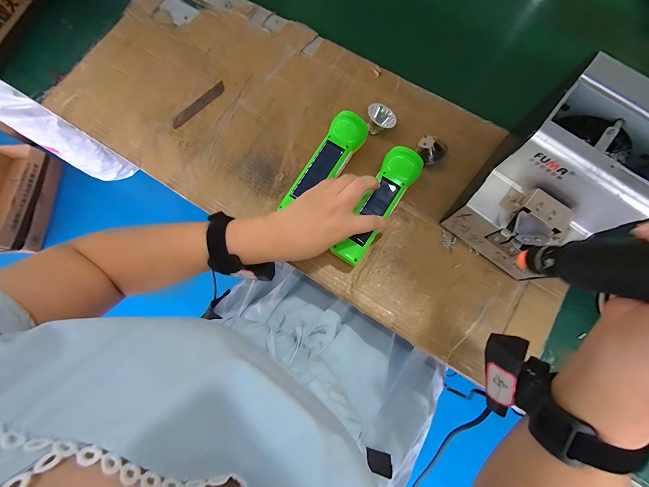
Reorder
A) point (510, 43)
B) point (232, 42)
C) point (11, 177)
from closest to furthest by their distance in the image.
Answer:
1. point (232, 42)
2. point (510, 43)
3. point (11, 177)

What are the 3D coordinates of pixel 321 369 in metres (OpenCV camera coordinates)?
(-0.004, 0.141, 0.312)

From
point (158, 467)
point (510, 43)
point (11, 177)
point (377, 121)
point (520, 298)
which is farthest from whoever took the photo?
point (11, 177)

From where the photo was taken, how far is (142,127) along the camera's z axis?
422 mm

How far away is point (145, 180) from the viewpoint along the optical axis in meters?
1.16

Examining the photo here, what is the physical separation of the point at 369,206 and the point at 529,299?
237mm

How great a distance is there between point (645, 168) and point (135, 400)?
48.2 cm

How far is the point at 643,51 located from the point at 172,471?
95.3 centimetres

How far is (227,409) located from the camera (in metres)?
0.18

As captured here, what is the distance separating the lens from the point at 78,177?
3.588 feet

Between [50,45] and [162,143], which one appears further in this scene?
[50,45]

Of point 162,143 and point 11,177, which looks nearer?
point 162,143

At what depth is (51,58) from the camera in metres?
0.47

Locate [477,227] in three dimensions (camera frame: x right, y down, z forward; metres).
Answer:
(0.184, -0.019, 0.334)

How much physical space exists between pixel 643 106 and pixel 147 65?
2.071 feet

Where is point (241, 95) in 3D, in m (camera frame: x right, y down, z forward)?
(-0.129, -0.232, 0.437)

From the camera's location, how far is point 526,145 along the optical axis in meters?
0.27

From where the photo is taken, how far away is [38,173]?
103.9cm

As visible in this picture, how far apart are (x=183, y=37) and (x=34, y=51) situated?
24.5 cm

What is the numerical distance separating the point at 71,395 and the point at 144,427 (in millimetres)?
42

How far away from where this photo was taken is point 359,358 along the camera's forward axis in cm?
40.3

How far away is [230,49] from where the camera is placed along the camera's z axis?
453mm
